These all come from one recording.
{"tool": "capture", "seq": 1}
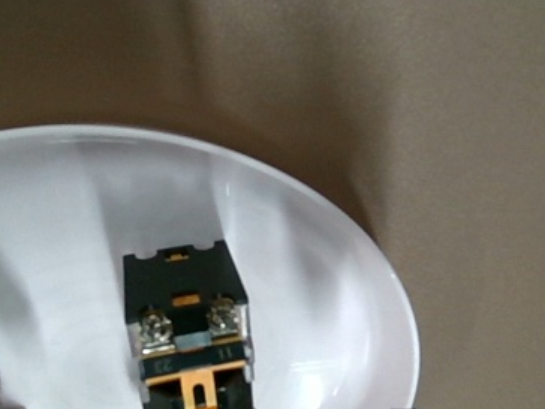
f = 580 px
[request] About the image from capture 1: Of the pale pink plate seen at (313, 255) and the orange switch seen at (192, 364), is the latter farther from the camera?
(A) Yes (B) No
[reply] B
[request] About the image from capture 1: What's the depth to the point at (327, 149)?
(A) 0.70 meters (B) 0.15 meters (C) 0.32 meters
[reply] B
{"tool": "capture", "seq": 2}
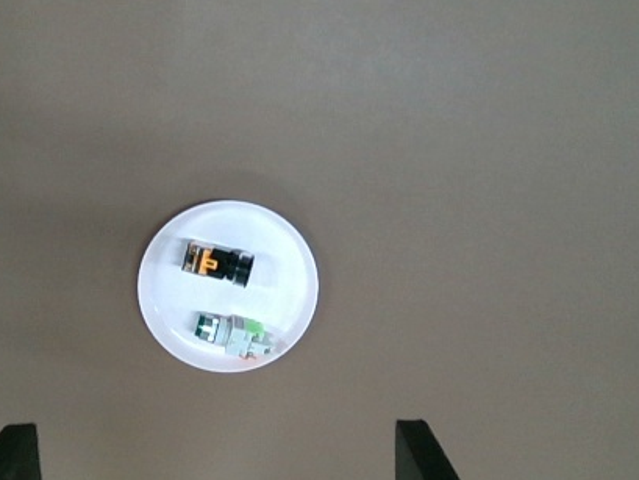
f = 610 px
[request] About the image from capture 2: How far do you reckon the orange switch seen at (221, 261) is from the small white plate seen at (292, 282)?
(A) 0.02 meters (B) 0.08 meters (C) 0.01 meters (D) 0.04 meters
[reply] B
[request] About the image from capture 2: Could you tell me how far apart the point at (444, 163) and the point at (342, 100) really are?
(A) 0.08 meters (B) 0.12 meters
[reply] B
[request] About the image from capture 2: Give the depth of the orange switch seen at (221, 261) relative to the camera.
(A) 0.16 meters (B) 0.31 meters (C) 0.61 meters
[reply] C
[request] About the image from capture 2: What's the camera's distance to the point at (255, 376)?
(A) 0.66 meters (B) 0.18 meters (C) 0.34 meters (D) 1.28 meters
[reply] A
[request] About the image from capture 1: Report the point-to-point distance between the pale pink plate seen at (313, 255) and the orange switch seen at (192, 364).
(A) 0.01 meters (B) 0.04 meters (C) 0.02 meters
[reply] B
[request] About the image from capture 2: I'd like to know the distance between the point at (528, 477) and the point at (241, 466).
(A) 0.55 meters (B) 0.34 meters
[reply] B
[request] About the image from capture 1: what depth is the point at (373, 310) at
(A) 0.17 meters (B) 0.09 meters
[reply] A
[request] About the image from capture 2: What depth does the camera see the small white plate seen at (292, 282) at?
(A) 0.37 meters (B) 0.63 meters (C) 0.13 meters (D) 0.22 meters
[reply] B
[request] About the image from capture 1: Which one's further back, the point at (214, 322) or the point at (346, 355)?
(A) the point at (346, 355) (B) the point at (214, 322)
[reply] A
